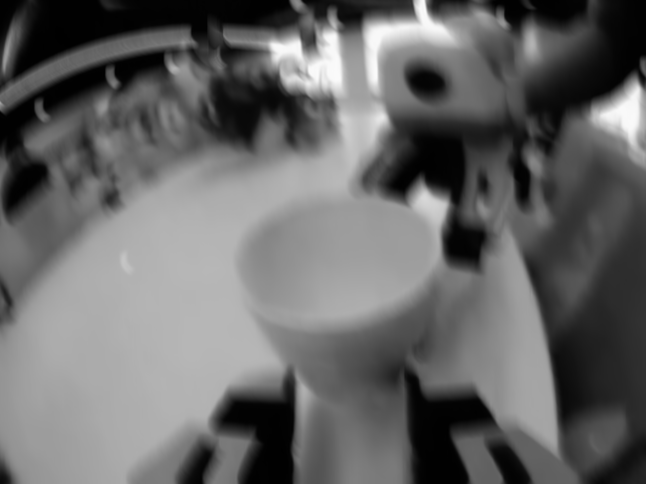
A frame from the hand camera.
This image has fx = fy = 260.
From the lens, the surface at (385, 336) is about 0.07 meters away.
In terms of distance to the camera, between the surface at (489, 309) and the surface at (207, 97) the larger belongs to the surface at (207, 97).
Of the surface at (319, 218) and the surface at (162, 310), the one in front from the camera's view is the surface at (319, 218).
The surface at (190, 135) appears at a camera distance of 1.23 meters.
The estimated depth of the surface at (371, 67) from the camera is 4.35 meters.
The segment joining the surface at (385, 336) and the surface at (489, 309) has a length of 0.17 meters.
